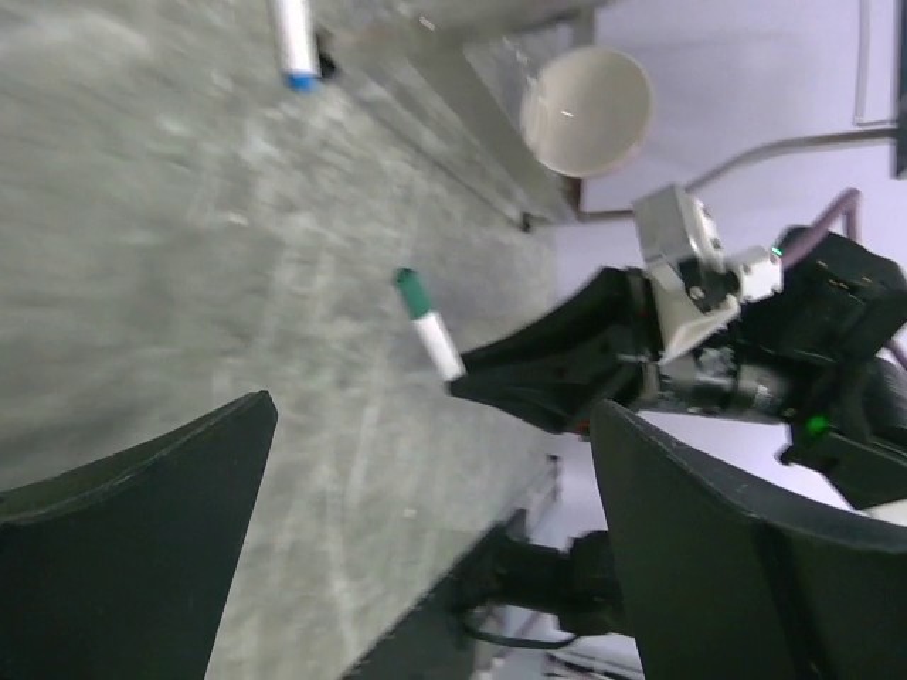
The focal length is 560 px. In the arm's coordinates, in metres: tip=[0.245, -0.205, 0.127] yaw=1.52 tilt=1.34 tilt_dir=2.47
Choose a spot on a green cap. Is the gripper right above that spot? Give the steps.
Green cap: pixel (407, 282)
Spot straight below the gripper: (129, 393)
Gap right in the picture ≈ 0.112 m
Gap up in the picture ≈ 0.052 m
Picture right, in the arm's axes = (cos(yaw), sin(yaw)) = (cos(1.52), sin(1.52)) = (0.051, 0.999)
Picture up, in the arm's axes = (-sin(yaw), cos(yaw)) = (-0.999, 0.051)
Move = gap right × picture right + gap up × picture up = 0.112 × (0.051, 0.999) + 0.052 × (-0.999, 0.051) = (-0.046, 0.115) m
New position = tip + move = (0.245, -0.205) + (-0.046, 0.115) = (0.199, -0.090) m
Length of the move = √((-0.046)² + 0.115²) = 0.124 m
Lined up (within 0.02 m)? 0.124 ≥ 0.02, so no
